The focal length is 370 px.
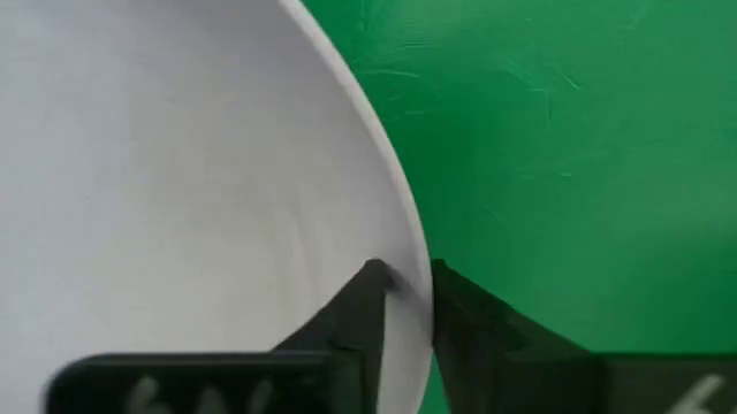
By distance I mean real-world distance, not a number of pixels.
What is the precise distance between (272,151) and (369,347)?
65 millimetres

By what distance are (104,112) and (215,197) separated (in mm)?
37

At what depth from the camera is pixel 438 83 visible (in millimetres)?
105

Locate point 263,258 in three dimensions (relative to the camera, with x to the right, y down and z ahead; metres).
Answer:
(-0.035, 0.016, 0.121)

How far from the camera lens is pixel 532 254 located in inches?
4.95

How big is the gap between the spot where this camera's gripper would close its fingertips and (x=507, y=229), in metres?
0.04

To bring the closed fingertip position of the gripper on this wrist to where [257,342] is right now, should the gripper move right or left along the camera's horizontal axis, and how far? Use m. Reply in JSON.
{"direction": "left", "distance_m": 0.050}

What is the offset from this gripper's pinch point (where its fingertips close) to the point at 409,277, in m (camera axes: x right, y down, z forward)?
(0.000, -0.001, -0.009)

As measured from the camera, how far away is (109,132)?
0.11 metres

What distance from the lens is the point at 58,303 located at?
0.13 m

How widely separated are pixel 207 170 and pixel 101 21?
0.04m

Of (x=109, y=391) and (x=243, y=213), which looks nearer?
(x=109, y=391)

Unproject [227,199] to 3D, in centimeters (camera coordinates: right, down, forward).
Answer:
(-4.5, -0.3, 11.5)

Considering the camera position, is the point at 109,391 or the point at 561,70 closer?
the point at 109,391

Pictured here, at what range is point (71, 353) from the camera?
0.13m

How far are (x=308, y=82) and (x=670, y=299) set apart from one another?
14.5 centimetres

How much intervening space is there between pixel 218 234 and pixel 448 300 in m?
0.08

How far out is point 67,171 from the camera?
110 mm

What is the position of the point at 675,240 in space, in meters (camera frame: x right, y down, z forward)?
(0.102, 0.010, 0.124)

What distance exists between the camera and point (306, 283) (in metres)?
0.12

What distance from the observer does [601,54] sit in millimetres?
102

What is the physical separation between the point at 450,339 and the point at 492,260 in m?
0.05

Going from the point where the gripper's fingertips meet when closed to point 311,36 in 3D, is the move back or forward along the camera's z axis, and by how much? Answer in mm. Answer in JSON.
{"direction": "back", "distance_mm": 25}

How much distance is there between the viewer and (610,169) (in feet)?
0.38
